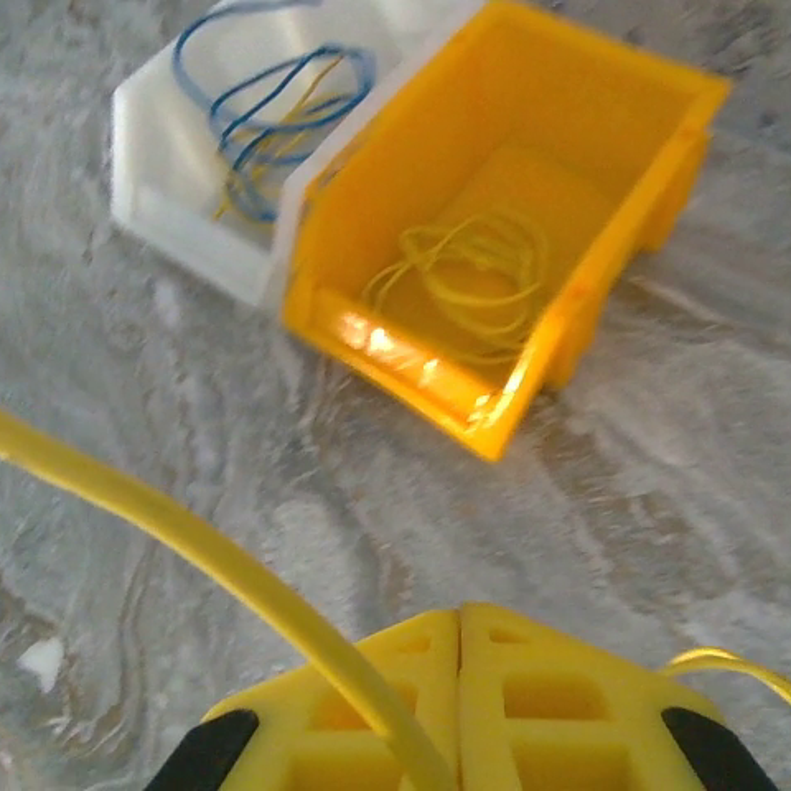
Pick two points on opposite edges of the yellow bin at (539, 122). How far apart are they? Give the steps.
True span: about 18.3 cm
Edges: (374, 382), (603, 38)
Span in the image = sqrt((603 - 374)^2 + (382 - 38)^2) = 413 px
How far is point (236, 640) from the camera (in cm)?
26.7
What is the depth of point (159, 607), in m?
0.276
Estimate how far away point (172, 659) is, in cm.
26.6
